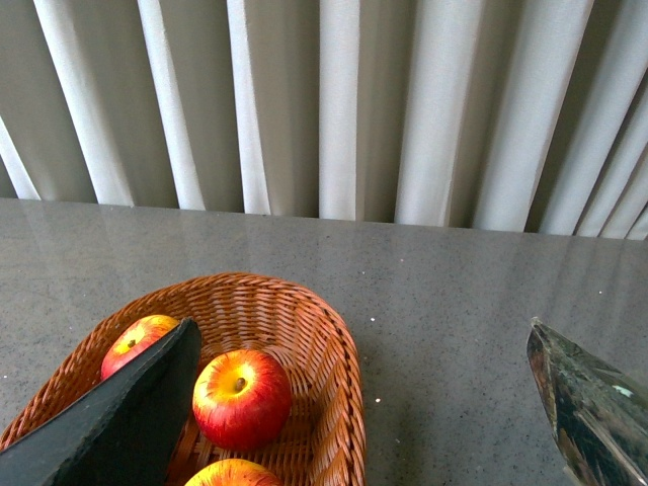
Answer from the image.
the spot at pixel [472, 70] observed depth = 53.0 cm
estimated 3D distance, the spot at pixel [42, 381] to the spot at pixel [468, 36] = 61.4 cm
closer to camera (the spot at pixel [468, 36] vs the spot at pixel [165, 245]) = the spot at pixel [468, 36]
the spot at pixel [555, 81]/the spot at pixel [42, 381] closer to camera = the spot at pixel [42, 381]
sensor-to-spot at pixel [110, 290] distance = 51.5 cm
the spot at pixel [105, 116] depth (from camera) = 63.3 cm
